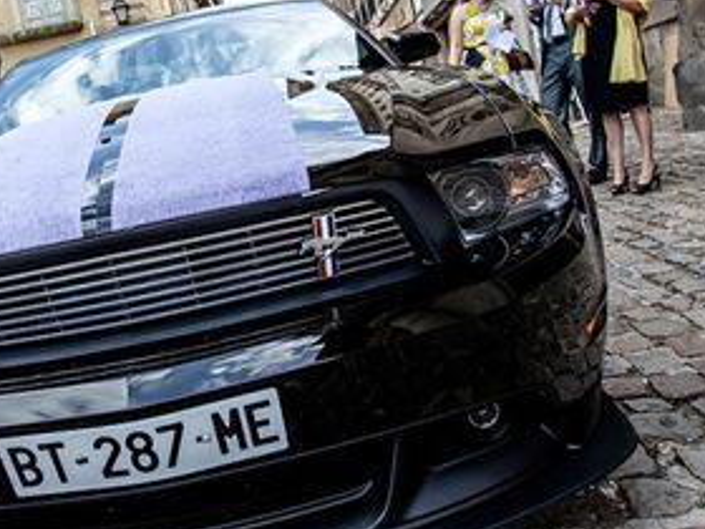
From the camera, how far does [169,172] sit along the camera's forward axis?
147cm

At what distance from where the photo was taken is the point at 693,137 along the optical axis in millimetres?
7634

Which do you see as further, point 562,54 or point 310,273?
point 562,54

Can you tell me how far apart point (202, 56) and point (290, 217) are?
1.31m

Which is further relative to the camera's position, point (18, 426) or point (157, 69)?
point (157, 69)

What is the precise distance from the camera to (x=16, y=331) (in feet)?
4.47

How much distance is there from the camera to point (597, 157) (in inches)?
240

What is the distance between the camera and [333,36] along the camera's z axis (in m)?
2.58

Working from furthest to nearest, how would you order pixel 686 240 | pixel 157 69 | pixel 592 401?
pixel 686 240, pixel 157 69, pixel 592 401

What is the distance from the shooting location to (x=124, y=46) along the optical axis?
2.68 m

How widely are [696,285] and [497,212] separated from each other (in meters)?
2.11

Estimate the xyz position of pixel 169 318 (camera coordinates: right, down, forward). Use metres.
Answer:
(-0.32, 0.09, 1.37)

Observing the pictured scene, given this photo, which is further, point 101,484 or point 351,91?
point 351,91

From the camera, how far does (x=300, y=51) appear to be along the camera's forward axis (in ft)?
8.10

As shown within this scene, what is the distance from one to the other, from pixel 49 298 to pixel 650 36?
8.41m

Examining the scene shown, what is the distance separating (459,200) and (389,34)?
1.46 m

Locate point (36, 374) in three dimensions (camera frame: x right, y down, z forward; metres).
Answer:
(-0.56, 0.19, 1.33)

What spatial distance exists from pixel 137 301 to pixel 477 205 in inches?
25.2

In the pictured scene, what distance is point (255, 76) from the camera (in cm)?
219

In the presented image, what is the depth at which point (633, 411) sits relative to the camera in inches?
90.3

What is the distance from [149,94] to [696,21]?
628 cm

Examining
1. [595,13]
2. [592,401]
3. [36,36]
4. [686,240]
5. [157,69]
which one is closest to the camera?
[592,401]

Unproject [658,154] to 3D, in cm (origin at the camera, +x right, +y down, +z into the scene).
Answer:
(241, -91, 704)
